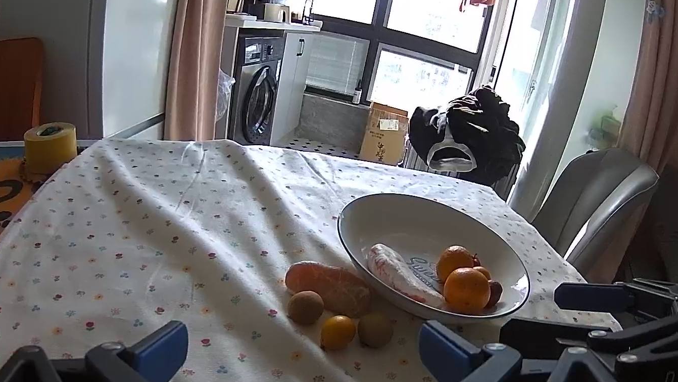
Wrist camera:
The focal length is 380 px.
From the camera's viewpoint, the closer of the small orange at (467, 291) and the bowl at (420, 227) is the small orange.
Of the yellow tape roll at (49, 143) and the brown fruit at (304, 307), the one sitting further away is the yellow tape roll.
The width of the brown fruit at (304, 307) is 0.03 metres.
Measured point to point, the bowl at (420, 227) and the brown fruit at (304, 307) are 0.20 metres apart.
